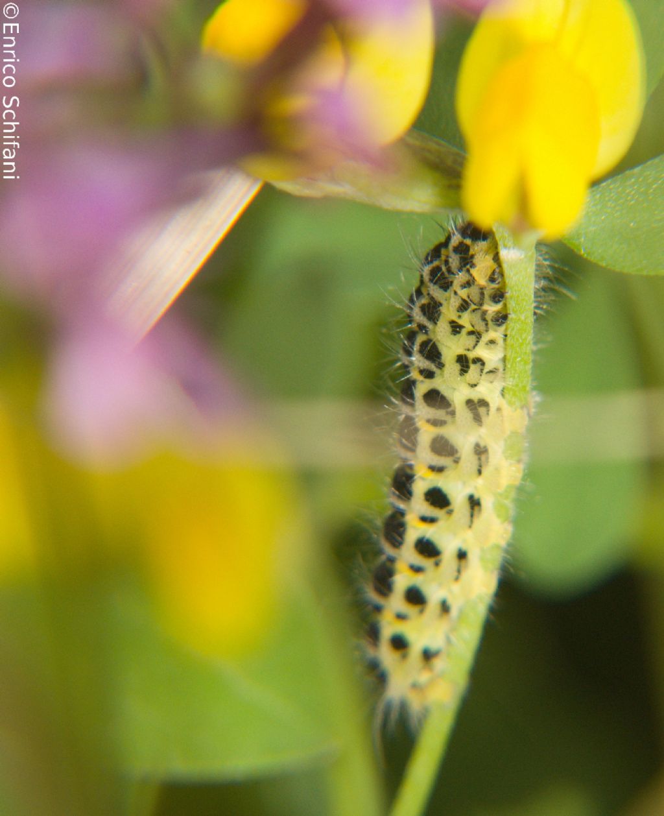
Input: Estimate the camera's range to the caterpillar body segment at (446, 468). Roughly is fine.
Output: 5 cm
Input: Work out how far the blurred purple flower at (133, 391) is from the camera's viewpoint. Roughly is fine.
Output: 6 cm
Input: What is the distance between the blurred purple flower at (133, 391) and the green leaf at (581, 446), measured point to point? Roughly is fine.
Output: 2 cm
